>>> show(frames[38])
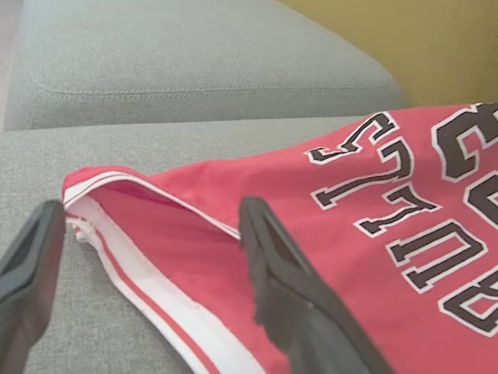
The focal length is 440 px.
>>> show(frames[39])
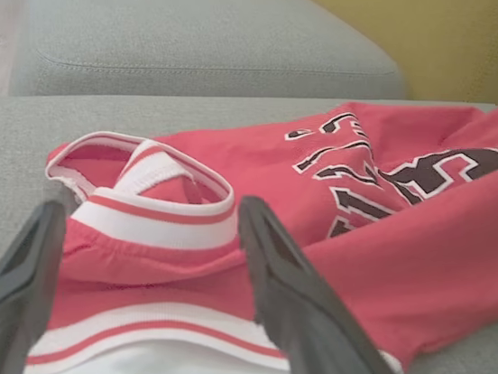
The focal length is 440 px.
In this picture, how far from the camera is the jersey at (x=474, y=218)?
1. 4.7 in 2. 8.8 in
2
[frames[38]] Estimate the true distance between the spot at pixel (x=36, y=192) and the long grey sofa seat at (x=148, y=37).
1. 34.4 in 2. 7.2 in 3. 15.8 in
3
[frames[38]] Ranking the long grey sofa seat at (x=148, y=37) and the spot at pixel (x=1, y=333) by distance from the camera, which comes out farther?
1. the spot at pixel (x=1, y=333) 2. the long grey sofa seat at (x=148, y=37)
2
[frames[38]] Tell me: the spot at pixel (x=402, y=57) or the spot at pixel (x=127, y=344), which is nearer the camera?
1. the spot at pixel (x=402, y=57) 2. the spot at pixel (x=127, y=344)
2
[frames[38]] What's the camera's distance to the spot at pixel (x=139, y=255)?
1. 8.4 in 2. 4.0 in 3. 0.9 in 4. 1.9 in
1
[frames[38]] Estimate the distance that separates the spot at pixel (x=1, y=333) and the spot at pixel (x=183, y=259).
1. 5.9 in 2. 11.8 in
1
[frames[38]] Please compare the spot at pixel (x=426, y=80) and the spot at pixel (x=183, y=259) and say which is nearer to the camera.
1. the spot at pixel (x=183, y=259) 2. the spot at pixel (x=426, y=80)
1
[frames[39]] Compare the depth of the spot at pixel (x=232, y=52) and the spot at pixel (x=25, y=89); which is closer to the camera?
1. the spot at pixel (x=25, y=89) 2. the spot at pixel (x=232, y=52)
1
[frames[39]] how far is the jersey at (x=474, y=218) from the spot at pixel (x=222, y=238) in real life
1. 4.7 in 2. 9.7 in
1
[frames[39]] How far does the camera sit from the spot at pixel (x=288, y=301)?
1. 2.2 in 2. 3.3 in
2
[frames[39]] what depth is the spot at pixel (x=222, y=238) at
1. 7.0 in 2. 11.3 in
1
